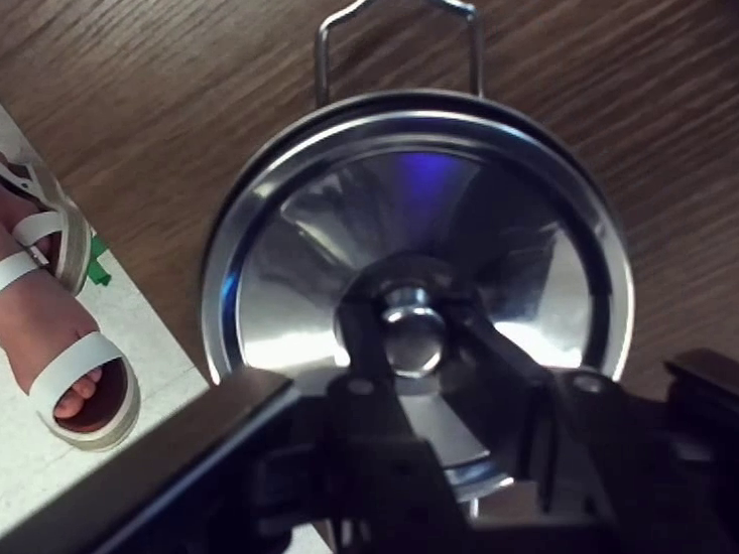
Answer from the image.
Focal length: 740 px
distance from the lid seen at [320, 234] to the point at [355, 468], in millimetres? ~81 millimetres
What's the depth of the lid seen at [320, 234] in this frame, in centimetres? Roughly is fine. ~17 centimetres
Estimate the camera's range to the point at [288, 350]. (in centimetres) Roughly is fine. ~18 centimetres
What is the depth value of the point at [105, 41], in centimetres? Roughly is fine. ~19 centimetres
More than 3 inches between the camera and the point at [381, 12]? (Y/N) Y
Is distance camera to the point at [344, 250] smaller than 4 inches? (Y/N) N
